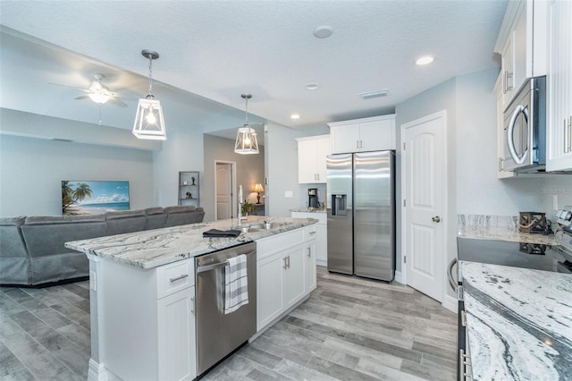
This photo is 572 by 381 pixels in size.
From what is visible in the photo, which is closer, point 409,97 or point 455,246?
point 455,246

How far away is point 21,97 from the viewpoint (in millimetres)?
4219

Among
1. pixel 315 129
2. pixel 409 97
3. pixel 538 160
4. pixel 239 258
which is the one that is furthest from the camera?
pixel 315 129

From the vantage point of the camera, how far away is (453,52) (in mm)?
2268

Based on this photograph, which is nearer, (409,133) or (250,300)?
(250,300)

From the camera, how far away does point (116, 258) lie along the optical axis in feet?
5.16

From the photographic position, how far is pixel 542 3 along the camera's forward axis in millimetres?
1269

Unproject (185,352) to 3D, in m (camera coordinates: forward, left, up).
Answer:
(1.67, 0.64, -1.04)

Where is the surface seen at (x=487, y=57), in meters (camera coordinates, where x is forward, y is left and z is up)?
(2.36, -1.82, 1.20)

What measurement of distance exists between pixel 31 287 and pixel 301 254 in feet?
12.0

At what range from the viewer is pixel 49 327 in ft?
8.34

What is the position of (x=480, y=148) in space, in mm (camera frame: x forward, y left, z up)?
(2693, -2004, 428)

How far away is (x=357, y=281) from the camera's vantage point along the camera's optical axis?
376cm

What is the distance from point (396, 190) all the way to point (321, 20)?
8.62 feet

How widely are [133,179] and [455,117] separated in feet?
23.9

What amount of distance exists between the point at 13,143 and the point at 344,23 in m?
6.99

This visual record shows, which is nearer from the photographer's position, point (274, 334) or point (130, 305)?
point (130, 305)

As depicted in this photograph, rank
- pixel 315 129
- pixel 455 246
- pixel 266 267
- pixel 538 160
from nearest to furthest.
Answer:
1. pixel 538 160
2. pixel 266 267
3. pixel 455 246
4. pixel 315 129

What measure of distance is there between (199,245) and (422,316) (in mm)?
2376

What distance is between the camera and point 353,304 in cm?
300

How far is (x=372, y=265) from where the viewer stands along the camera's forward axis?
3760 mm

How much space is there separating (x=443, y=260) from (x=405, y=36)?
2.38m

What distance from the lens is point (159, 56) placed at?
2275 mm
